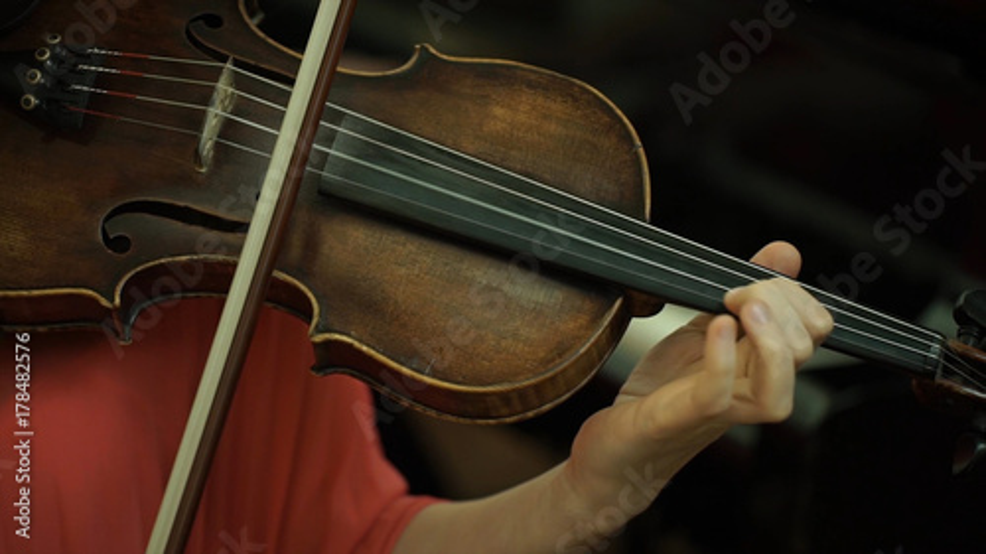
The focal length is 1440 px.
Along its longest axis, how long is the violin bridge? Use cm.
around 4.2 cm
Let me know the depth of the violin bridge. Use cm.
around 52.8 cm
